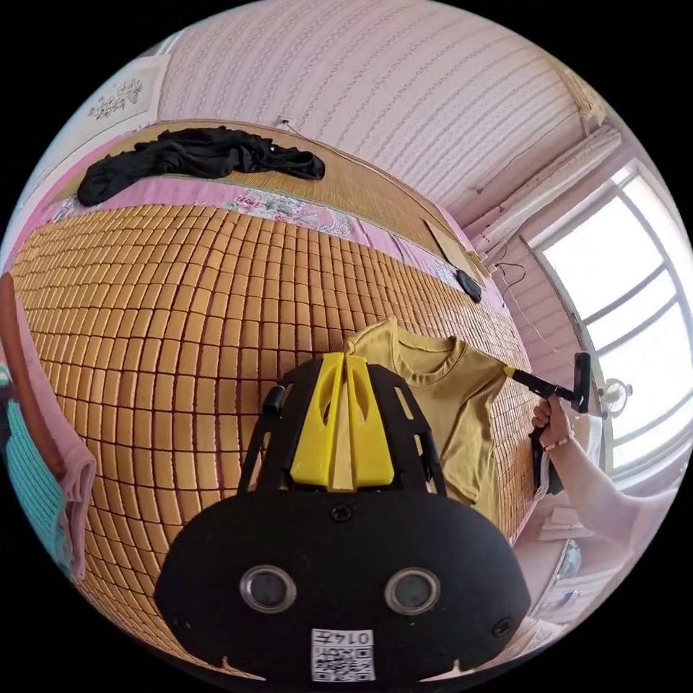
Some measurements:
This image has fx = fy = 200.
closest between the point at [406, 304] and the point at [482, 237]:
point at [406, 304]
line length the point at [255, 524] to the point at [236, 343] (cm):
23.1
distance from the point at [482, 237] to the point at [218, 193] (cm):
188.8
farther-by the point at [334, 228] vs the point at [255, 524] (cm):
39.6
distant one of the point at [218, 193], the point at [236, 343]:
point at [218, 193]
